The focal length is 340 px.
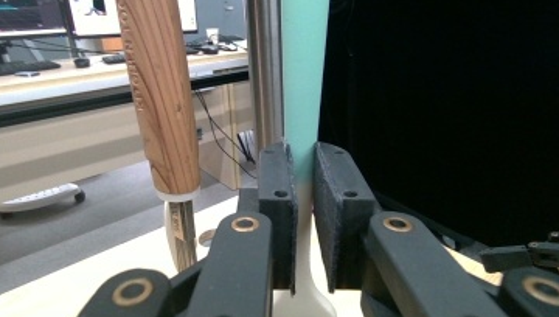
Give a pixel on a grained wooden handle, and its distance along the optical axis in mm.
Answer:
(159,83), 107 mm

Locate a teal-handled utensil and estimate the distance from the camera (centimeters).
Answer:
(303, 59), 9.4 centimeters

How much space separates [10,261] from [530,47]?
200.0cm

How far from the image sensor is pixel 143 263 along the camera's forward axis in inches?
19.42

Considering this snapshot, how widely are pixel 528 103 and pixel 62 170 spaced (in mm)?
1594

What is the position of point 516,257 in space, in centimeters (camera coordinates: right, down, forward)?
(22.6, 9.4, 33.1)

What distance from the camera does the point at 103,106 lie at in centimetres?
102.2

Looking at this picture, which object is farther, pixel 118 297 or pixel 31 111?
pixel 31 111

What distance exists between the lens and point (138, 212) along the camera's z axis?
5.547 ft

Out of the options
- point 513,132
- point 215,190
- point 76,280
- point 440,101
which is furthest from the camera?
point 215,190

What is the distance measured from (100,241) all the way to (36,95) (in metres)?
0.701

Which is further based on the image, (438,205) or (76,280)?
(438,205)

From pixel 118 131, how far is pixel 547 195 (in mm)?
1500

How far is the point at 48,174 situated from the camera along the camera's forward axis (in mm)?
1271

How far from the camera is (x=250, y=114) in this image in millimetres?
1764

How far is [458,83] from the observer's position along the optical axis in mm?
1066

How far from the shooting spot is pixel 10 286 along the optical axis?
4.114 ft

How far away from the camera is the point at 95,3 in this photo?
148.0cm

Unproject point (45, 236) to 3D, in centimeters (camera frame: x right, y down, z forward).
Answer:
(-108.3, 36.3, 151.7)
